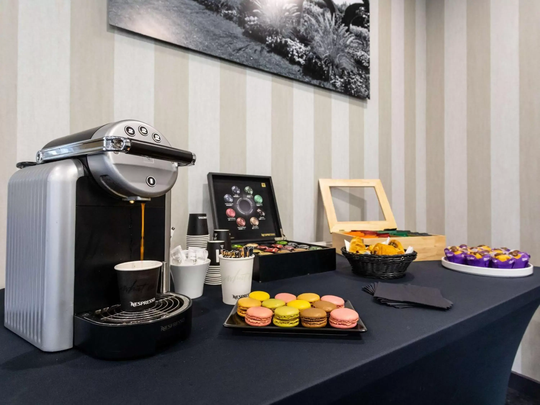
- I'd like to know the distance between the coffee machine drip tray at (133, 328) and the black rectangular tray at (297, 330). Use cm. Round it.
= 23
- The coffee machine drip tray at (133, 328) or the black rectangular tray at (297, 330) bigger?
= black rectangular tray
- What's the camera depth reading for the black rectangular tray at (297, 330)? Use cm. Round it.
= 55
